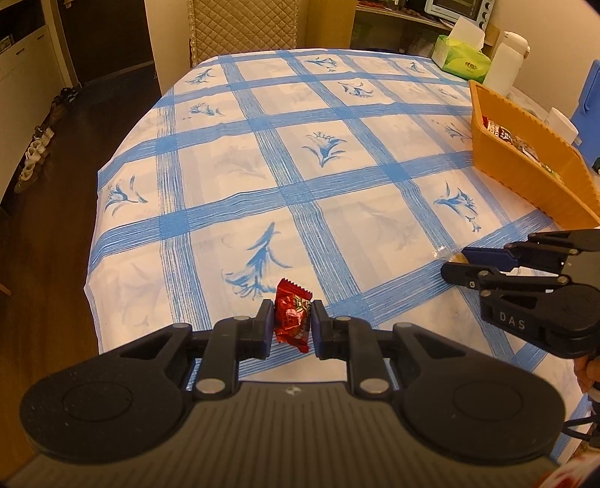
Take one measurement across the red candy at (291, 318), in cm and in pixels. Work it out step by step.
True span ≈ 3.4 cm
Edge pixels: (290, 344), (294, 283)
Span in pixels = √((294 − 290)² + (344 − 283)²) = 61 px
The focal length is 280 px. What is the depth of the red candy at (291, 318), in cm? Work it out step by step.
Distance = focal length × true span ÷ span in pixels = 280 × 3.4 ÷ 61 = 15.6 cm
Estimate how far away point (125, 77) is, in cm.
195.0
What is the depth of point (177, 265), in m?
0.208
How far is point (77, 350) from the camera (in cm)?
76.8
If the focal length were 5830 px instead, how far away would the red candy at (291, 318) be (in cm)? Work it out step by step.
Distance = focal length × true span ÷ span in pixels = 5830 × 3.4 ÷ 61 = 325.0 cm
